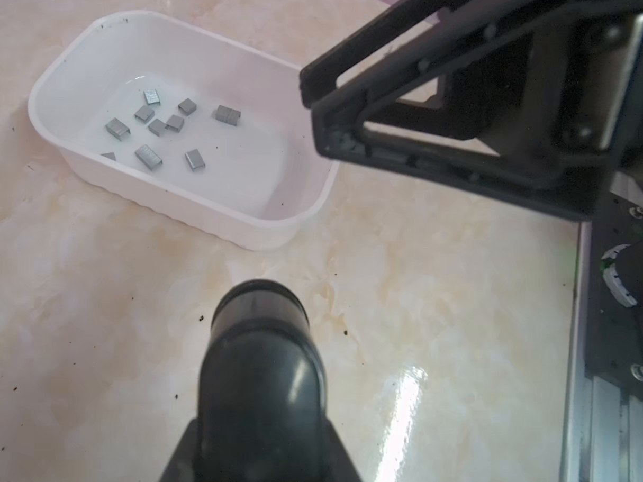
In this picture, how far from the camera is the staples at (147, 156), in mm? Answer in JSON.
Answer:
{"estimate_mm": 306}
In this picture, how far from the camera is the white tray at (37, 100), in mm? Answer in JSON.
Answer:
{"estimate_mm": 239}
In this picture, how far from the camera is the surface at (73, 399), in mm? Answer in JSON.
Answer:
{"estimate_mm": 220}
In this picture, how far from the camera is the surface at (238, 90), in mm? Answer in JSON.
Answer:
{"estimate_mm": 348}
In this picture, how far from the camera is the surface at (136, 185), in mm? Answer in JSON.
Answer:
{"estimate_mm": 248}
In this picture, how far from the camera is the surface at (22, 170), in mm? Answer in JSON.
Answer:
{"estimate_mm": 274}
